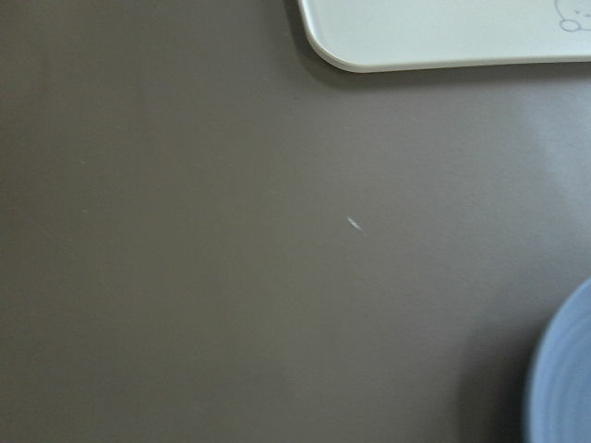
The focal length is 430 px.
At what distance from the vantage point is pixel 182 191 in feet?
0.811

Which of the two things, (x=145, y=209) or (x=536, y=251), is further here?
(x=536, y=251)

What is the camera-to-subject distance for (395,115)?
29.0 centimetres

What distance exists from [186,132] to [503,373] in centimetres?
23.2

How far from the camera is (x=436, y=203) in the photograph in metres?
0.273

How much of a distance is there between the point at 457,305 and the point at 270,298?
11.1 centimetres

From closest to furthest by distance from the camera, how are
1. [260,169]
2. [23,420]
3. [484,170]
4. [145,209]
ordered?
[23,420]
[145,209]
[260,169]
[484,170]

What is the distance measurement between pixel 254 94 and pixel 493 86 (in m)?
0.176

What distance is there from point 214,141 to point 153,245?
0.239 ft

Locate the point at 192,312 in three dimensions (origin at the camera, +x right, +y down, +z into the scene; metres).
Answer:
(-0.054, 0.046, 0.226)

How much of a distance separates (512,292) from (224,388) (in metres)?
0.179

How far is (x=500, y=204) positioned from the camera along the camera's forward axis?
0.281m

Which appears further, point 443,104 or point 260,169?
point 443,104

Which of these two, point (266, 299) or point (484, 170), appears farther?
point (484, 170)

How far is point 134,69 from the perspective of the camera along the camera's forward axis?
0.268 meters

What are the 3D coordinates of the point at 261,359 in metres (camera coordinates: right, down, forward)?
(-0.018, 0.071, 0.224)

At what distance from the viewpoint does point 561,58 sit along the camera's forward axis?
0.326 m

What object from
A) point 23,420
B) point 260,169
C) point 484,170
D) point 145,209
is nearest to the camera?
point 23,420

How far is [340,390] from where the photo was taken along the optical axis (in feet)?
0.738

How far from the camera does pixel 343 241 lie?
10.00 inches

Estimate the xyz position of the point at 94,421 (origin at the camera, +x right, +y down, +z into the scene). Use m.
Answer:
(-0.095, 0.093, 0.202)

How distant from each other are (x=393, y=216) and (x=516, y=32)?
0.195 metres

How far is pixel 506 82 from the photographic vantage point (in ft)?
1.042
